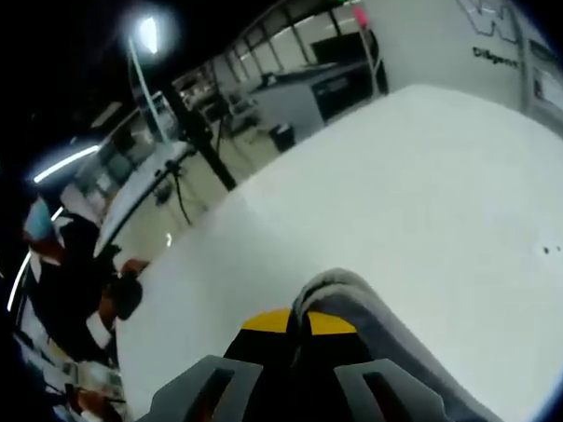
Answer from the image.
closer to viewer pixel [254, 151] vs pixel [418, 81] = pixel [418, 81]
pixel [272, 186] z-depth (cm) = 32.5
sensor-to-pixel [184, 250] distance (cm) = 30.5
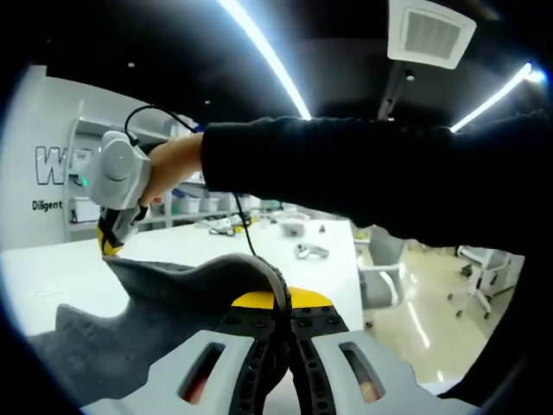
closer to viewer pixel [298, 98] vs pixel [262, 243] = pixel [262, 243]
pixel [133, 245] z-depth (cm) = 60.8
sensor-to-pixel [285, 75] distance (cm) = 192.7
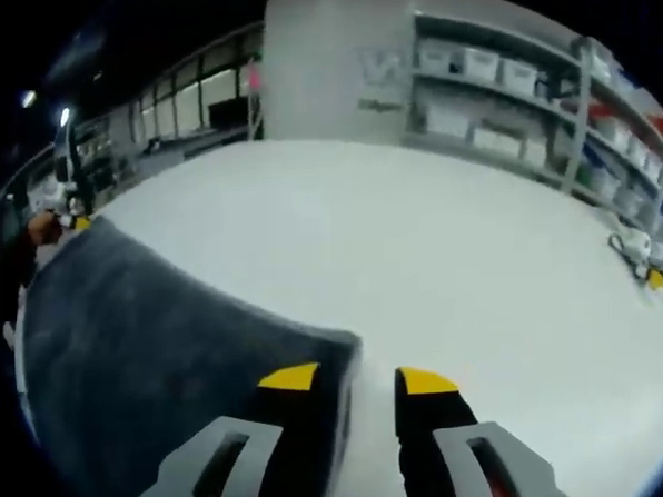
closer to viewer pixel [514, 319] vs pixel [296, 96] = pixel [514, 319]
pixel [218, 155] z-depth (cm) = 77.2
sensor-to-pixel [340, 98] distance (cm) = 218.4
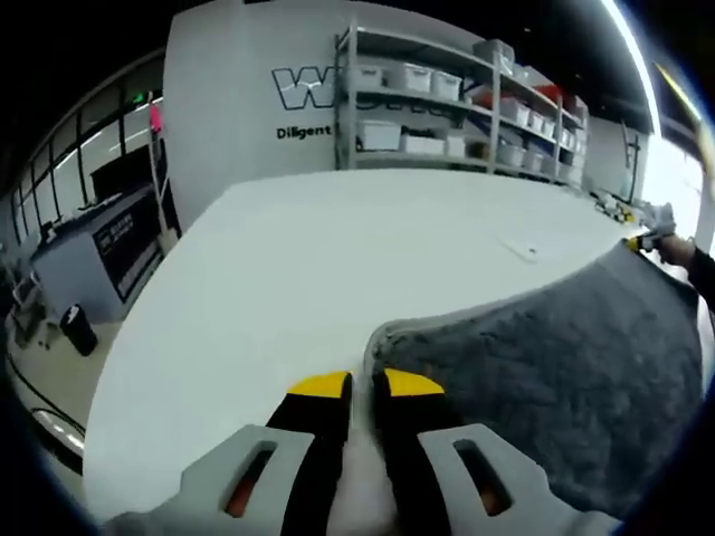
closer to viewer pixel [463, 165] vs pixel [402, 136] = pixel [402, 136]
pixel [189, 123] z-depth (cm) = 145.6
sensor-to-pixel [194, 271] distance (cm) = 20.9
